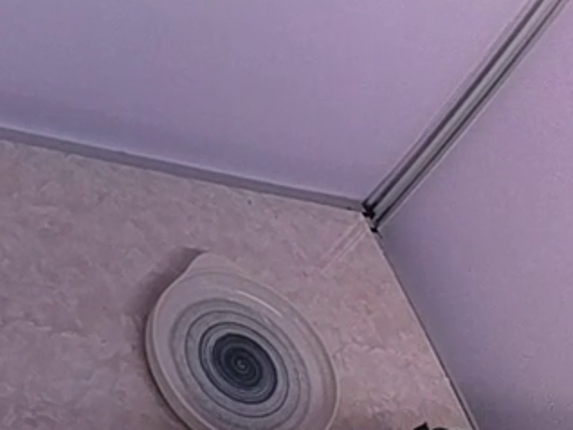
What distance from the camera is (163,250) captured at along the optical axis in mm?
603

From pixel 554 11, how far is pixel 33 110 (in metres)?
0.647

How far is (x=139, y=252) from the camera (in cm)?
58.1

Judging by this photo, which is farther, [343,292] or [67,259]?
[343,292]

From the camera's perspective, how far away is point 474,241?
824 millimetres

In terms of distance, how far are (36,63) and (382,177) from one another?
1.702 ft

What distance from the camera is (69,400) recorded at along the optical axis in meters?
0.432

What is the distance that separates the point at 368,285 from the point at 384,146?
202mm

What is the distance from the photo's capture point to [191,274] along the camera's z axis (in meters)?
0.566

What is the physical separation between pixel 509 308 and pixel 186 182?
1.398 ft

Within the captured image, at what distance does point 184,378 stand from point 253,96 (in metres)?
0.345

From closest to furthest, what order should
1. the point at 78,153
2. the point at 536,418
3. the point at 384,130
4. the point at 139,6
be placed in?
1. the point at 139,6
2. the point at 78,153
3. the point at 536,418
4. the point at 384,130

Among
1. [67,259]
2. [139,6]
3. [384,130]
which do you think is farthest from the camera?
[384,130]

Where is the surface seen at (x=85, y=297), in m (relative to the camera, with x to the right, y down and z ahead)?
(-0.164, 0.070, 0.506)

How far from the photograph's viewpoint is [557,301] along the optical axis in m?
0.717

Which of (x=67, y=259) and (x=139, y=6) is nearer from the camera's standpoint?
(x=67, y=259)

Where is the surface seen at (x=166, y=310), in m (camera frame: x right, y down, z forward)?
(-0.100, 0.081, 0.529)

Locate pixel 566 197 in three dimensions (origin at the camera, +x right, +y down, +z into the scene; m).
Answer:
(0.342, -0.016, 0.728)

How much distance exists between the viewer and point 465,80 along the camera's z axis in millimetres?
825

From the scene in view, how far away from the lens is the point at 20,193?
0.540 metres

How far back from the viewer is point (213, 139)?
0.737 meters

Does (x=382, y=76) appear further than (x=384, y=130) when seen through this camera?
No

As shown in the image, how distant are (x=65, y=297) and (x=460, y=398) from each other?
469mm
